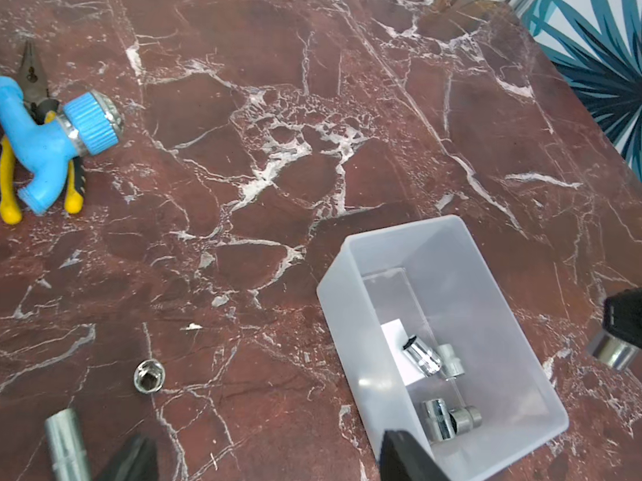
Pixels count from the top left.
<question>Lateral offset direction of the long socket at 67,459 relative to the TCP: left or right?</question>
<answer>Left</answer>
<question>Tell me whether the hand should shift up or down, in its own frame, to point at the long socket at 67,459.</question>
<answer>Down</answer>
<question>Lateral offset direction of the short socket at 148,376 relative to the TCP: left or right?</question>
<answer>Left</answer>
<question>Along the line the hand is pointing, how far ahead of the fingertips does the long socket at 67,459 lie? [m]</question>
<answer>0.071 metres</answer>
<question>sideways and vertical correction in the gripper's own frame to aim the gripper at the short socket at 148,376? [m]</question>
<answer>0.076 metres left, 0.103 metres down</answer>
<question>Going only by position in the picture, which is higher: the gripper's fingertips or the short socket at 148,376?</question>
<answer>The short socket at 148,376</answer>
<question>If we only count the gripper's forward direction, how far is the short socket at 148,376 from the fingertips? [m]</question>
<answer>0.119 metres</answer>
